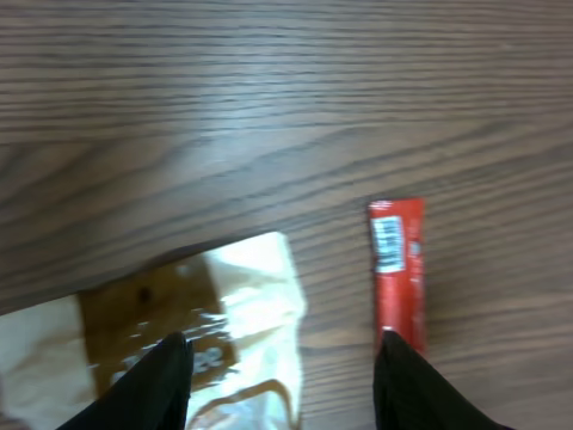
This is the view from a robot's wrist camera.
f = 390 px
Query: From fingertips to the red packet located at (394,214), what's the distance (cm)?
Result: 15.4
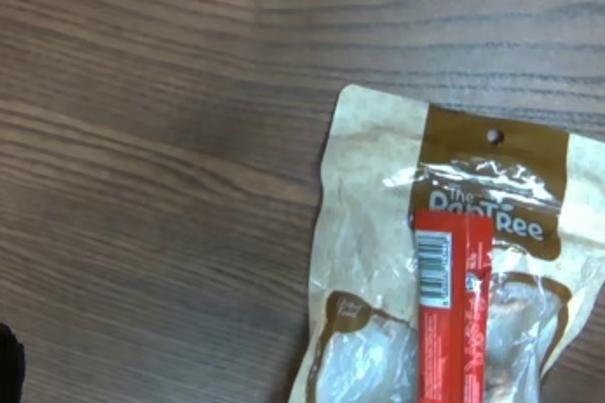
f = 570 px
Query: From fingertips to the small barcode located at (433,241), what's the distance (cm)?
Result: 16.3
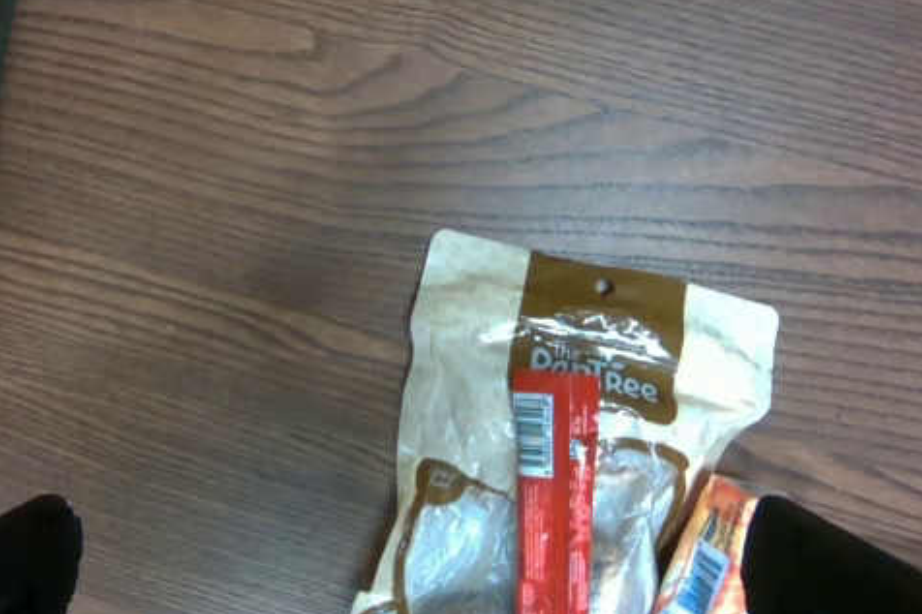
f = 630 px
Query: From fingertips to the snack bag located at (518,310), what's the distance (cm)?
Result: 18.0
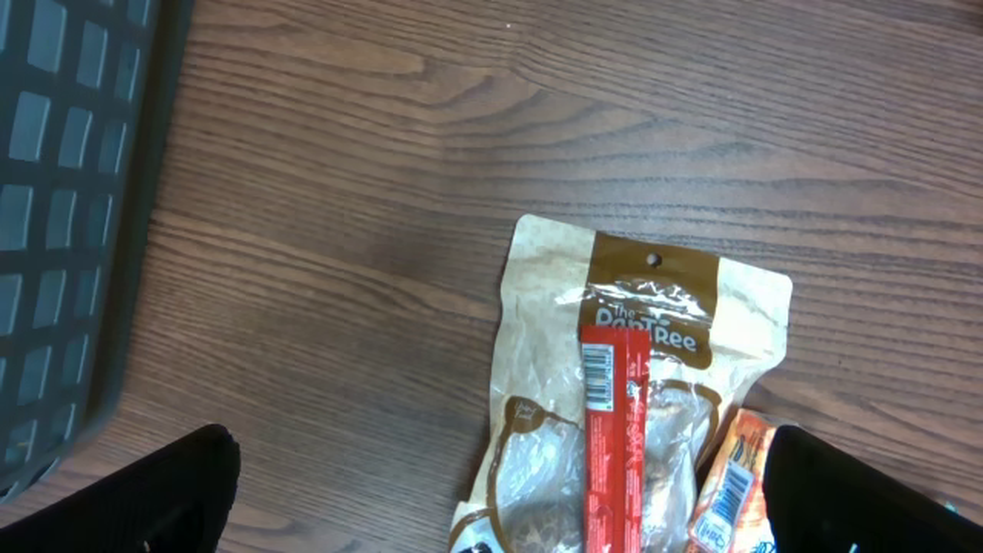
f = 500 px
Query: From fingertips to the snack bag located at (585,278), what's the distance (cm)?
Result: 18.0
